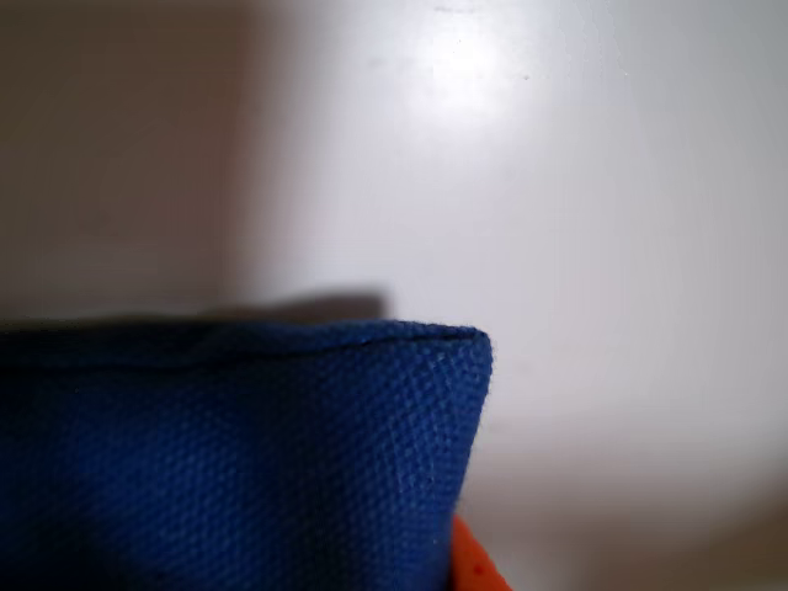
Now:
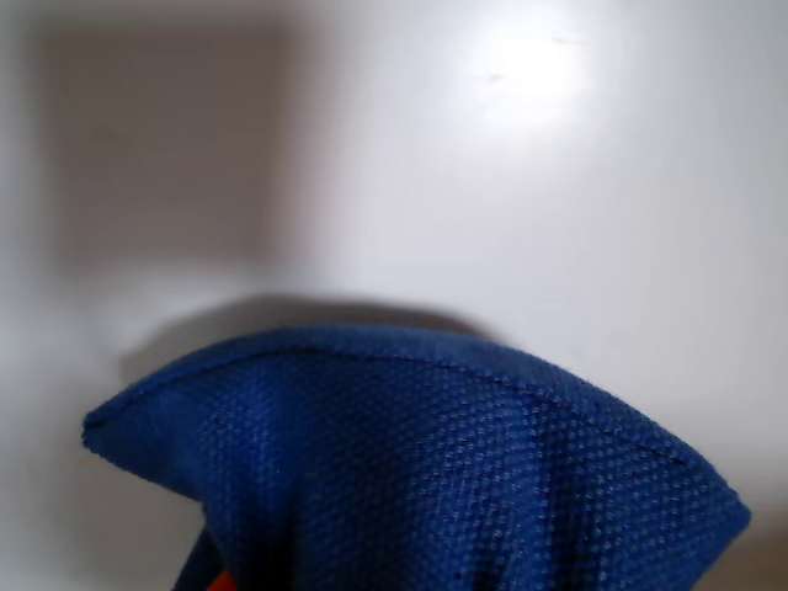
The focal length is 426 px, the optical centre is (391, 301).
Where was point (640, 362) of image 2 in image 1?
[641, 353]
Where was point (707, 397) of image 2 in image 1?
[714, 381]
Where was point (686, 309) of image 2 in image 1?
[685, 293]
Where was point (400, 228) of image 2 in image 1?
[369, 236]
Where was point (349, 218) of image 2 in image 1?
[311, 230]
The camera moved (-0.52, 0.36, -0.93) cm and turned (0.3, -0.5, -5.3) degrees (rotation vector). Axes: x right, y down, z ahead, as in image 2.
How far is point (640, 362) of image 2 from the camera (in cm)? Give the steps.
Match in image 1: (641, 353)
Lens distortion: small
Corrected for the turn = (641, 353) rotated by (-0.3, 0.5, 5.3) degrees = (640, 379)
Shift in y = 379 - 362 = 17 px
Pixels from centre = 379 - 301 = 78 px
Depth = (focal length · move down - pixels from centre · move ahead) / shift = (426 · 0.36 - 78 · (-0.93)) / 17 = (153.36 - (-72.54)) / 17 = 225.9 / 17 = 13.3 cm
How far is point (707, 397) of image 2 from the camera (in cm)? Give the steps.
Match in image 1: (714, 381)
Lens distortion: small
Corrected for the turn = (714, 381) rotated by (-0.3, 0.5, 5.3) degrees = (711, 414)
Shift in y = 414 - 397 = 17 px
Pixels from centre = 414 - 301 = 113 px
Depth = (focal length · move down - pixels from centre · move ahead) / shift = (426 · 0.36 - 113 · (-0.93)) / 17 = (153.36 - (-105.09)) / 17 = 258.45 / 17 = 15.2 cm
